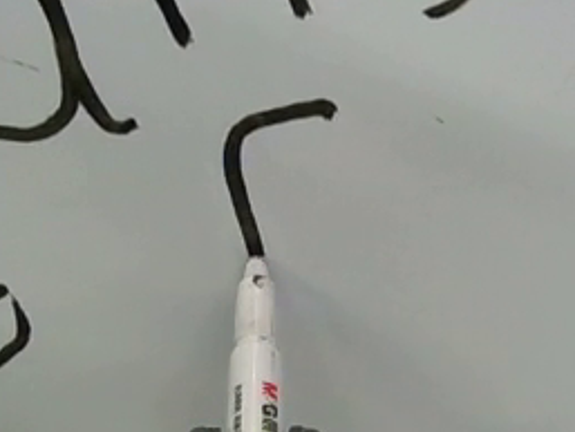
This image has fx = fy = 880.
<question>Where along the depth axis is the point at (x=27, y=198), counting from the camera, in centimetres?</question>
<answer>17.2cm.</answer>
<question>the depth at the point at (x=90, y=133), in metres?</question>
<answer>0.168m.</answer>
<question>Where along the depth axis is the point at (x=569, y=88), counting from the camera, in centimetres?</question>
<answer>17.6cm.</answer>
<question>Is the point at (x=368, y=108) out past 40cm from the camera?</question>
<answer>No.</answer>
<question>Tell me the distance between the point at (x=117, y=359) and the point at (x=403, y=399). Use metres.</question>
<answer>0.069m.</answer>
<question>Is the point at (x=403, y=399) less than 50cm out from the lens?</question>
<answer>Yes.</answer>
